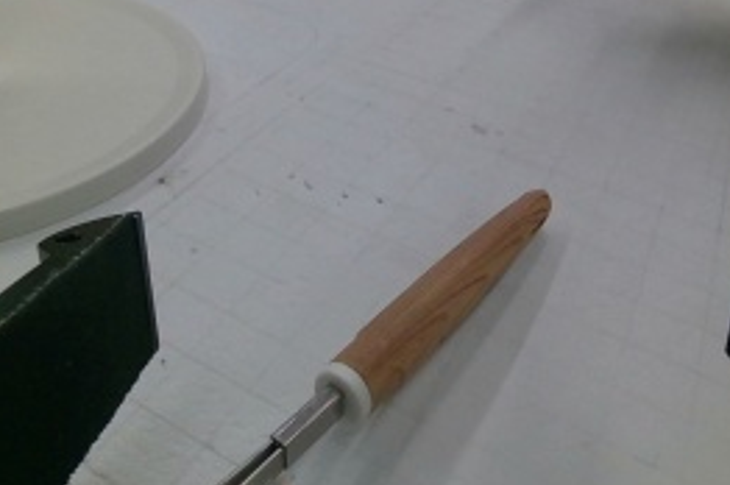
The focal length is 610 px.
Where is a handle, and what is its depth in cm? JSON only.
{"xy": [405, 335], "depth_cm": 16.4}
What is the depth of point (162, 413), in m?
0.17
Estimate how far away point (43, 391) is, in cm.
6.8
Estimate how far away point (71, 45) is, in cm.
30.3
